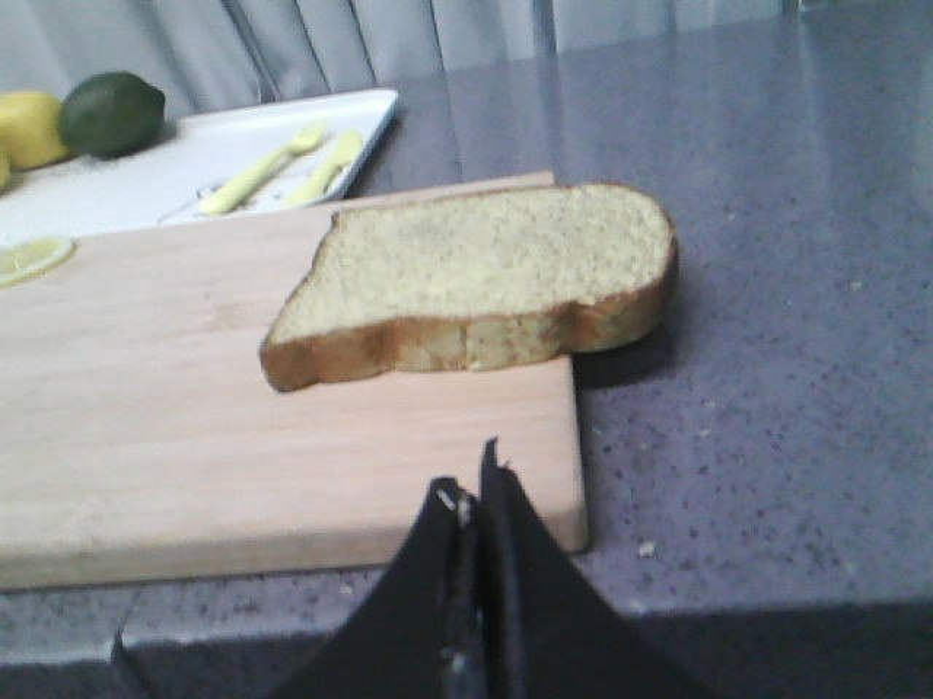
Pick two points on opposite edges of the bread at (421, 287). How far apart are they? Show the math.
True span ≈ 14.1 cm
Endpoints: (284, 304), (675, 258)
Span in the image = sqrt((675 - 284)^2 + (304 - 258)^2) = 394 px
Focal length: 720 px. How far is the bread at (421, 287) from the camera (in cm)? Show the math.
Distance from the camera = focal length * true span / span in the image = 720 * 14.1 / 394 = 25.8 cm
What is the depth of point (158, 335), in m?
0.30
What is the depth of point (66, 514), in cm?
21.3
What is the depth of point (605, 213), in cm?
28.7
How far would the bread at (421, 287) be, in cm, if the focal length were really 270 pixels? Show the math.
Distance from the camera = focal length * true span / span in the image = 270 * 14.1 / 394 = 9.7 cm
